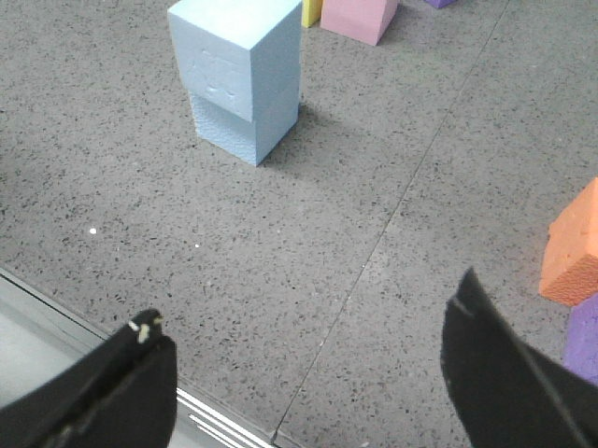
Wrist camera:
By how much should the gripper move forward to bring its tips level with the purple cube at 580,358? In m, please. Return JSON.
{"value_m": 0.128}
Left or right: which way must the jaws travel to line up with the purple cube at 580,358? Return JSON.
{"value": "right"}
